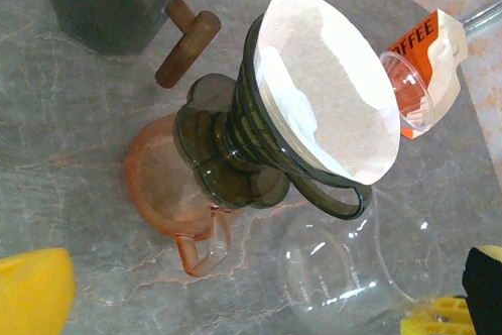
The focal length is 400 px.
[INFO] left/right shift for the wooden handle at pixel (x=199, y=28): left: 5.1cm
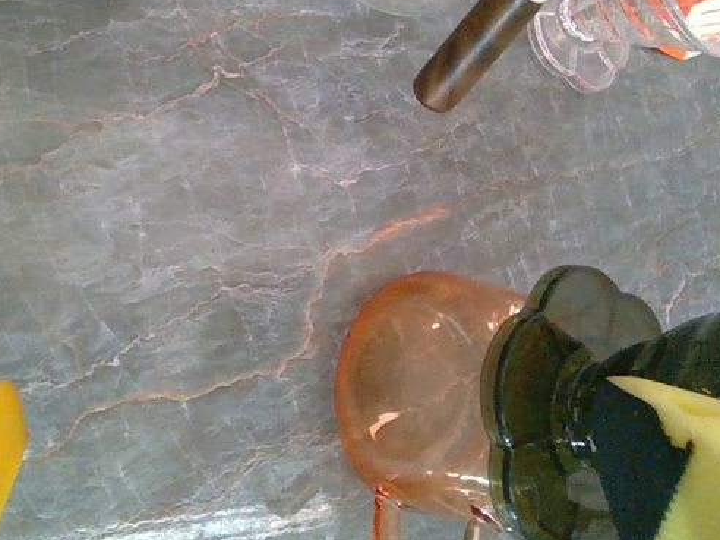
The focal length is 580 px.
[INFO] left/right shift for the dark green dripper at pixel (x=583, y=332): right: 9.2cm
